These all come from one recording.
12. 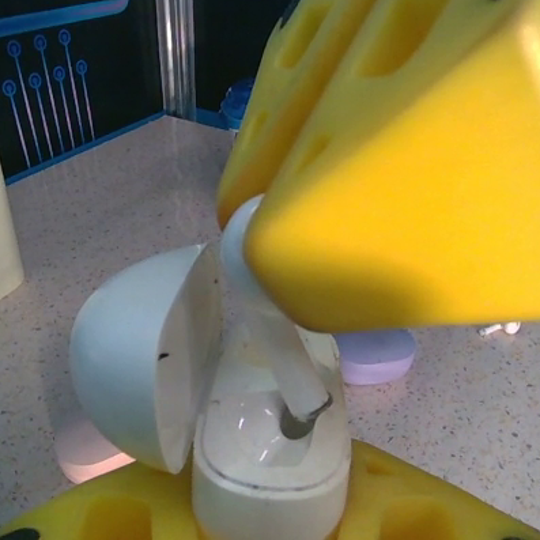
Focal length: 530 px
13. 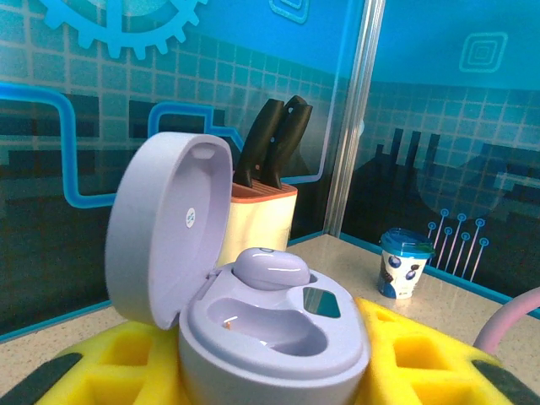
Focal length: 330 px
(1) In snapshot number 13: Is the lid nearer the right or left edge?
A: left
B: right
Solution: A
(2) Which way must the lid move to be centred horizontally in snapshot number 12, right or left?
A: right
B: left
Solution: A
